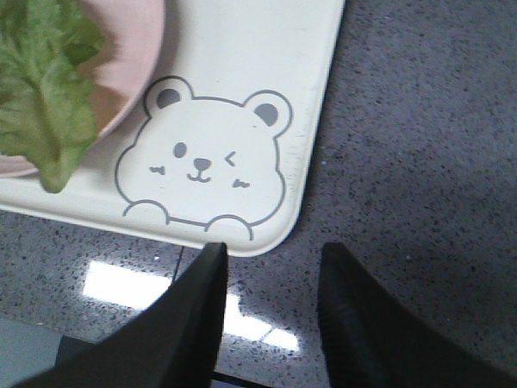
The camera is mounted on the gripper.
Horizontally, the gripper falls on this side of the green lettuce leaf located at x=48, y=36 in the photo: right
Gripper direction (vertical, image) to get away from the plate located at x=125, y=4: down.
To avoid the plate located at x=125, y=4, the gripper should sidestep right.
